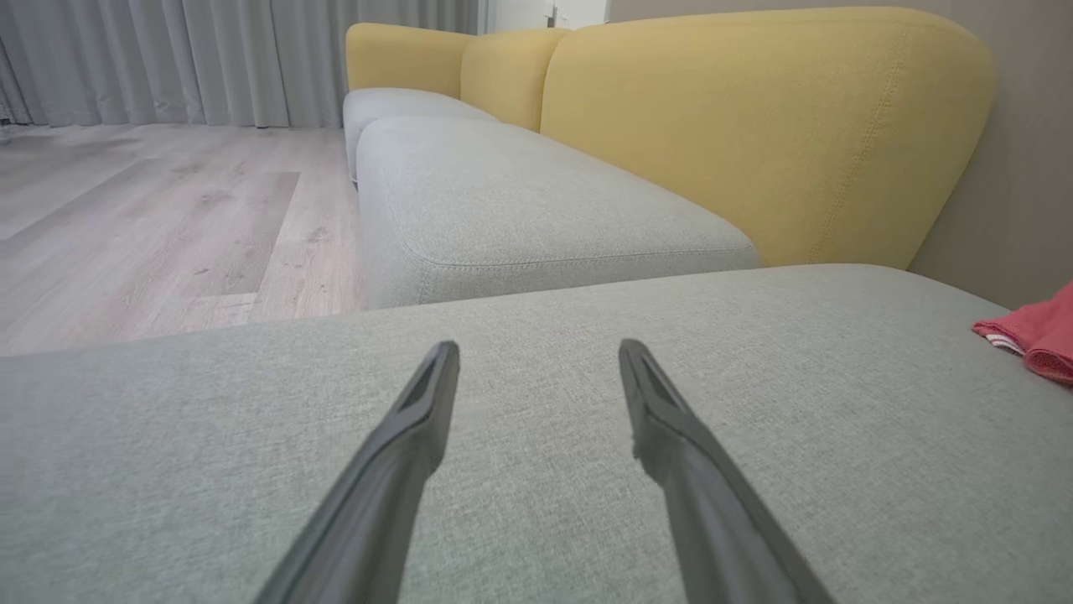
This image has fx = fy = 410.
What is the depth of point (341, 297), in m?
0.99
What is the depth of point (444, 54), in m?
2.25
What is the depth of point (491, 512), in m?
0.15
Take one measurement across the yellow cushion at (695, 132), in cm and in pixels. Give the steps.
Physical span ≈ 111.6 cm
Endpoints: (541, 129), (976, 140)
Span in the image = √((976 - 541)² + (140 - 129)²) = 435 px
